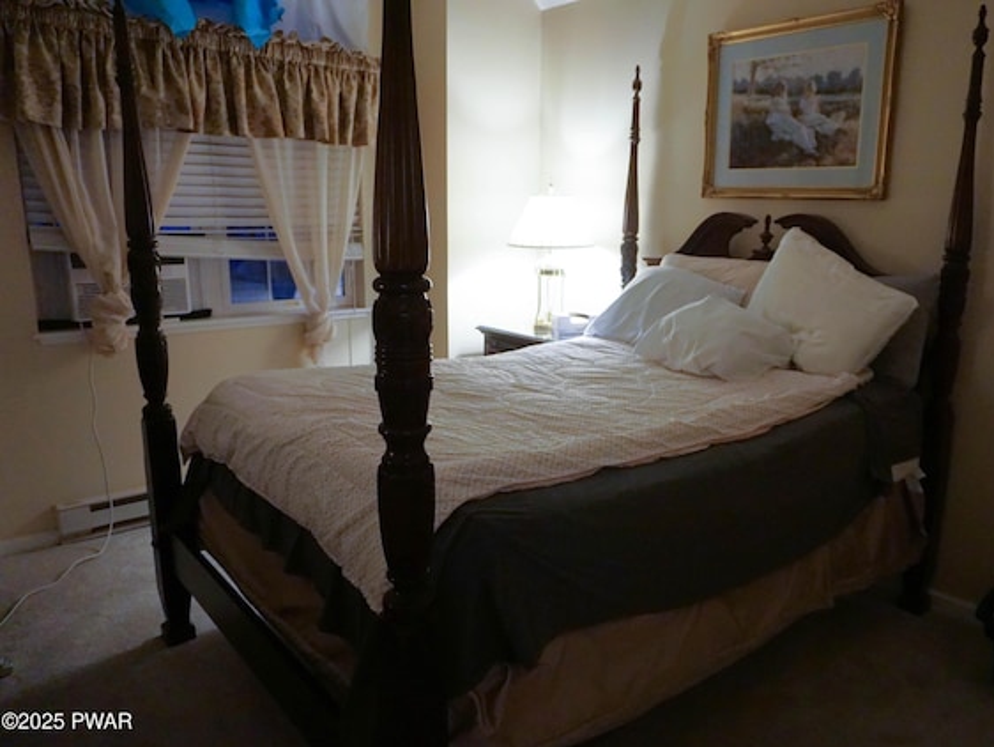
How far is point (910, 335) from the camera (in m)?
2.436
